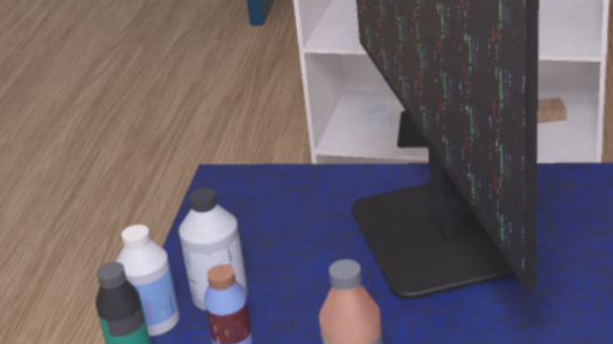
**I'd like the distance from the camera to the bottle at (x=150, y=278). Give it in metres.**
approx. 1.2 metres

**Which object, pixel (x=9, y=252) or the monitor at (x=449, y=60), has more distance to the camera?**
pixel (x=9, y=252)

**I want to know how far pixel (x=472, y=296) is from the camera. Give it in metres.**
approx. 1.2 metres

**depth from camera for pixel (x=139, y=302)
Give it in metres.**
approx. 1.2 metres

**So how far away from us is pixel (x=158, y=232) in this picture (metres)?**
approx. 2.6 metres

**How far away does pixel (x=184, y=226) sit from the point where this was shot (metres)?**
approx. 1.2 metres

